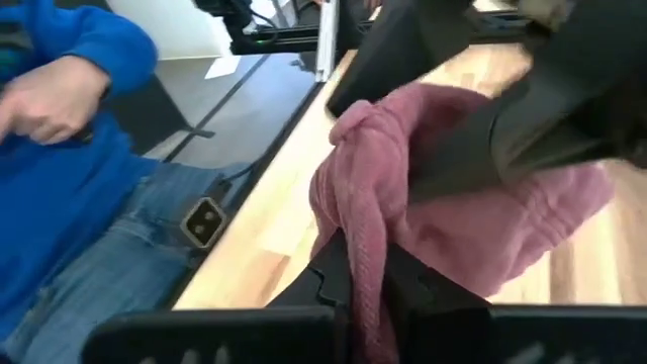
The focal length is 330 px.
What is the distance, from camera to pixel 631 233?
262mm

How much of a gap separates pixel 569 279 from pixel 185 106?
263.9 cm

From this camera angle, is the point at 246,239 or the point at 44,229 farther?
the point at 44,229

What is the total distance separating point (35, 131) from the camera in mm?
439

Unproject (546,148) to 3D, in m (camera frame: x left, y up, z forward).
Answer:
(-0.066, 0.011, 0.099)

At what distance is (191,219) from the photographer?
1.089ft

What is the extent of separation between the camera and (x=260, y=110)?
2.164 meters

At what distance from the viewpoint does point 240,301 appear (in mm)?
308

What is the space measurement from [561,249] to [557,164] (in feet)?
0.697

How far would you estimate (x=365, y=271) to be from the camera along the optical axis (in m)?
0.077

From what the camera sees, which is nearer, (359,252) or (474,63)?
(359,252)

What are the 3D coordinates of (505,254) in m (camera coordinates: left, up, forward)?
(-0.064, -0.026, 0.118)

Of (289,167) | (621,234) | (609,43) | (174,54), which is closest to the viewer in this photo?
(609,43)

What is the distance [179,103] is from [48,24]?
7.154 ft

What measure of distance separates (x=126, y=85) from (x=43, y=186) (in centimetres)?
19.5

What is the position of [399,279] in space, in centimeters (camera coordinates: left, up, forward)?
(-1.5, -2.0, 6.8)

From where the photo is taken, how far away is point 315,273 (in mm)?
71

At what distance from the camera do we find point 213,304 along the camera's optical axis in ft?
1.026

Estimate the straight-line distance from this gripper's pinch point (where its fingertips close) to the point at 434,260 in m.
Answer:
0.028

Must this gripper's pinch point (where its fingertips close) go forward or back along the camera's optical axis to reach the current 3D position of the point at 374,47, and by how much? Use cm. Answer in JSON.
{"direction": "forward", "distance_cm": 2.0}

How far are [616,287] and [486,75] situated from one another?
311 mm

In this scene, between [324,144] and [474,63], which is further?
[474,63]

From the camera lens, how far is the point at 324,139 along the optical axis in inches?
17.30

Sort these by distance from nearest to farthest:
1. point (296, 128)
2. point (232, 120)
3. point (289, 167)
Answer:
point (289, 167) → point (296, 128) → point (232, 120)

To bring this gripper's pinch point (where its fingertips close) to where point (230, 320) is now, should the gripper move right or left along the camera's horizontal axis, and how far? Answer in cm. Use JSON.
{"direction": "left", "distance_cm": 2.1}

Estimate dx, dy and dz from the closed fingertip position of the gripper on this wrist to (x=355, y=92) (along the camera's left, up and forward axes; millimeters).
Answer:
(0, 56, 26)

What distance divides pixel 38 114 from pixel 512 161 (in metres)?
0.552
